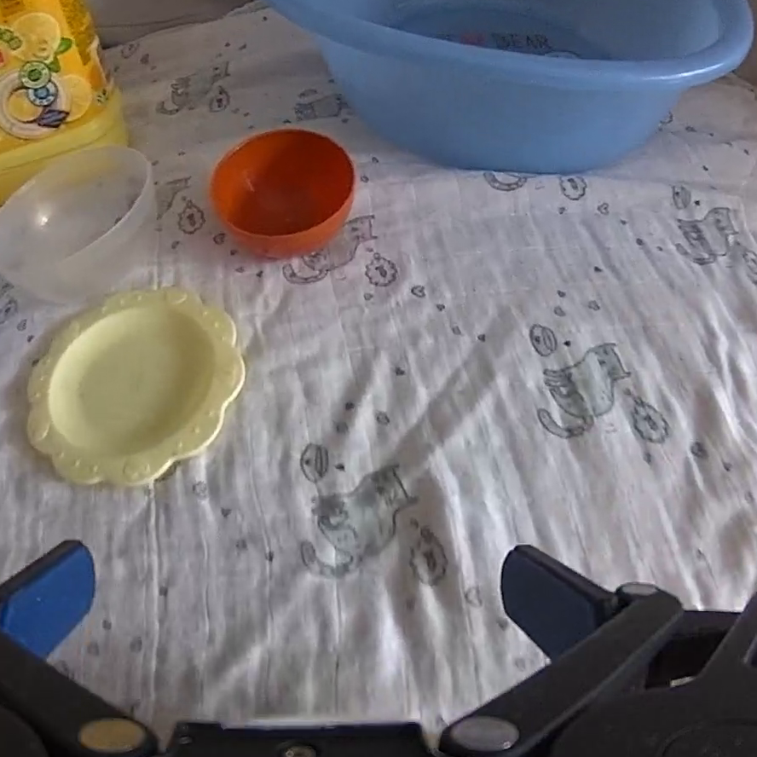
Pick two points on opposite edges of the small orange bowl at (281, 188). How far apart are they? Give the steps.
True size ~ 6.6 cm
Opposite edges: (212, 211), (356, 175)
Size in pixels = sqrt((356 - 212)**2 + (211 - 175)**2) = 148 px
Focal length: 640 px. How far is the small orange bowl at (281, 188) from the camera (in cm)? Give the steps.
Depth = focal length * true size / size in pixels = 640 * 6.6 / 148 = 28.5 cm
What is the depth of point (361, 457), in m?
0.229
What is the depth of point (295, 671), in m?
0.190
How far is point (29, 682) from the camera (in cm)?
6.3
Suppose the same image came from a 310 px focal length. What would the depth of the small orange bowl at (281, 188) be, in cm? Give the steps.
Depth = focal length * true size / size in pixels = 310 * 6.6 / 148 = 13.8 cm
